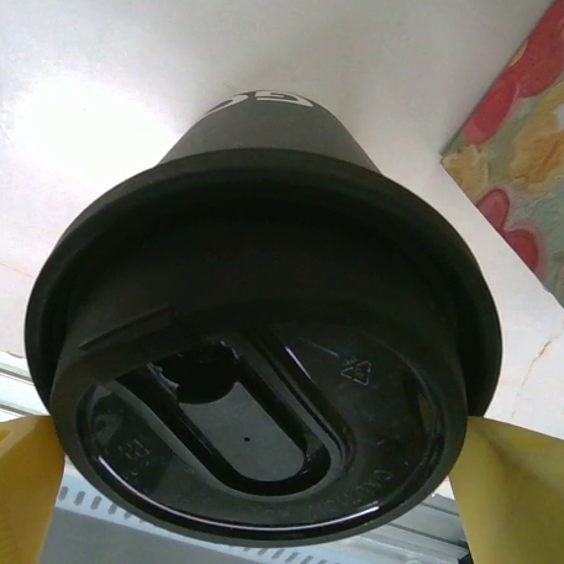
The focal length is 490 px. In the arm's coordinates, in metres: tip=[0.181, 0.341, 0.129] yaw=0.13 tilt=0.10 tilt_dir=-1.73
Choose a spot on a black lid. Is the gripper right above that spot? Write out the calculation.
Black lid: pixel (264, 380)
Where the gripper would land: (256, 441)
Error right in the image ~ 0.001 m
Error up in the image ~ 0.025 m
Image right, in the arm's axes = (cos(yaw), sin(yaw)) = (cos(0.13), sin(0.13)) = (0.992, 0.130)
Image up, in the arm's axes = (-sin(yaw), cos(yaw)) = (-0.130, 0.992)
Move = error right * image right + error up * image up = 0.001 * (0.992, 0.130) + 0.025 * (-0.130, 0.992) = (-0.002, 0.025) m
New position = tip + move = (0.181, 0.341) + (-0.002, 0.025) = (0.179, 0.366) m
Distance to move = sqrt((-0.002)**2 + 0.025**2) = 0.025 m
Lined up (within 0.02 m)? 0.025 >= 0.02, so no
